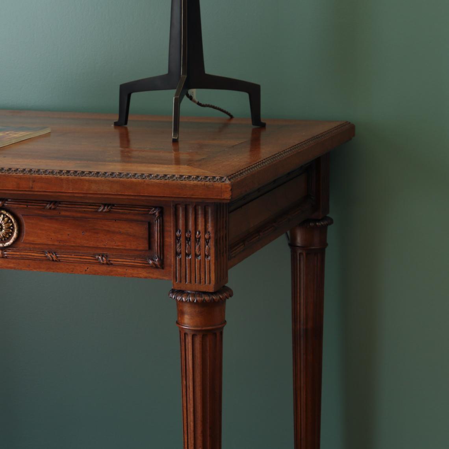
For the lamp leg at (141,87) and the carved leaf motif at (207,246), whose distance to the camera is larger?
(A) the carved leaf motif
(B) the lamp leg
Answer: B
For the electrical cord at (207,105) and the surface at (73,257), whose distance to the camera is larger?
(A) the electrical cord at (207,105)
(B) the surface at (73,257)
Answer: A
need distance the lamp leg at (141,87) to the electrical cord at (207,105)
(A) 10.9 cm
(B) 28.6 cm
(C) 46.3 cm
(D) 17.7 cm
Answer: D
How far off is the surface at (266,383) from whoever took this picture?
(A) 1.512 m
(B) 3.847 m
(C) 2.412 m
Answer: C
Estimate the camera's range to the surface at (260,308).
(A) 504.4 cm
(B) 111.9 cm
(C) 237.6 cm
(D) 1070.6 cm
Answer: C
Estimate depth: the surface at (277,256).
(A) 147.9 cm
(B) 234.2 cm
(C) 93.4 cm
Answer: B
